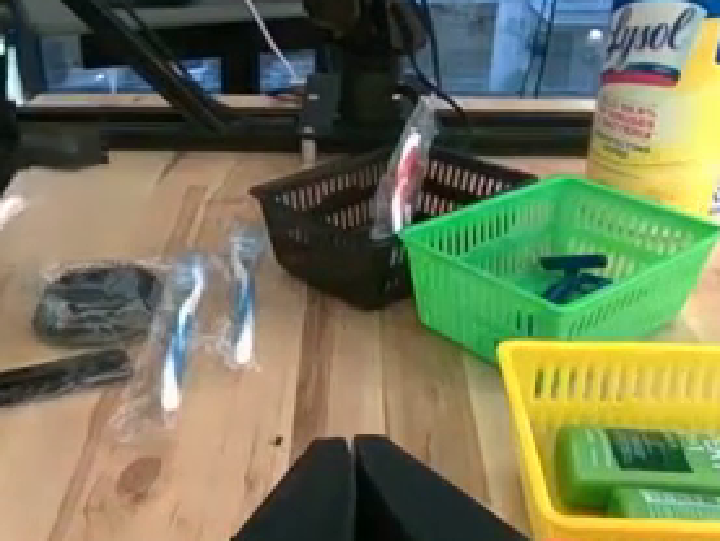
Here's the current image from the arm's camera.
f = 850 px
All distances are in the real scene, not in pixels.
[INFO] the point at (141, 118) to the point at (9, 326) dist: 37.6 centimeters.
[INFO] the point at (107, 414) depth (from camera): 40.4 centimeters.
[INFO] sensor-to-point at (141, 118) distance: 80.6 centimeters.
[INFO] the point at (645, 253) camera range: 51.2 centimeters.
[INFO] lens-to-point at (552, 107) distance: 86.1 centimeters.
